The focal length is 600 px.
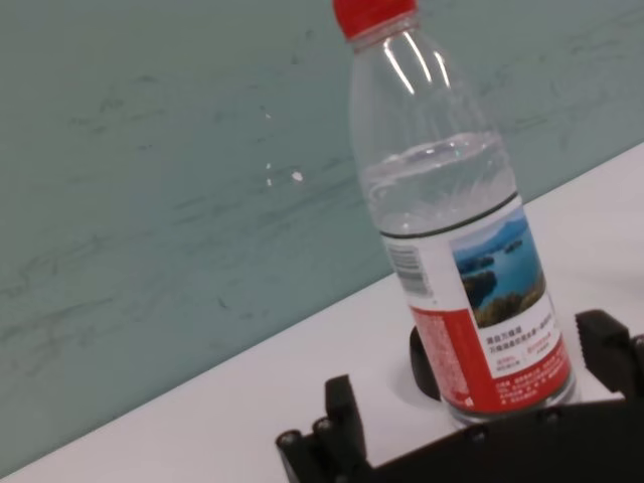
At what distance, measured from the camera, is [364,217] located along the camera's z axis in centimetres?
56.7

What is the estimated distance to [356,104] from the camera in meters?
0.254

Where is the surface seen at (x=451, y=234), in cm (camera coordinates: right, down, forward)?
(4.9, -0.7, 24.2)

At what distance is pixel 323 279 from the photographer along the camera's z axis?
0.558 m

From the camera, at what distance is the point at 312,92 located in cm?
52.9

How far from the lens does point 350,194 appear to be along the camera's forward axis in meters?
0.558

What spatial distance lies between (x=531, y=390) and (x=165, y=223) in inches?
13.07

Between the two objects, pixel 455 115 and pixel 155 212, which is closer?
pixel 455 115

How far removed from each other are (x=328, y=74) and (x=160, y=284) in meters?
0.231

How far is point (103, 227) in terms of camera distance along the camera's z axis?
0.476 metres

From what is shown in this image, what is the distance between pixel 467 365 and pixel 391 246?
0.202 ft

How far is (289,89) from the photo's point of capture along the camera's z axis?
521mm

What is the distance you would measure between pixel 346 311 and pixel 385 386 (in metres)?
0.147

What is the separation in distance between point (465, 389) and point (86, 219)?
331mm

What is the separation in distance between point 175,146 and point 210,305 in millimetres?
136

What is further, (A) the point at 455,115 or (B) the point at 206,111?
(B) the point at 206,111

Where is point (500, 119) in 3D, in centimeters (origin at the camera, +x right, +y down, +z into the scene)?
(17.2, -13.4, 61.0)

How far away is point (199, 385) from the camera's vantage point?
50.0cm

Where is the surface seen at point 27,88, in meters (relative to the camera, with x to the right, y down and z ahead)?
(-0.218, -0.119, 0.443)

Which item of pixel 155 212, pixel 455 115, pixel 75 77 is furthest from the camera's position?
pixel 155 212

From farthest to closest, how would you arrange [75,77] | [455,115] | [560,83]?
[560,83] → [75,77] → [455,115]

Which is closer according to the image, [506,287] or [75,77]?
[506,287]

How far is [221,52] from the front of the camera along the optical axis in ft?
1.621
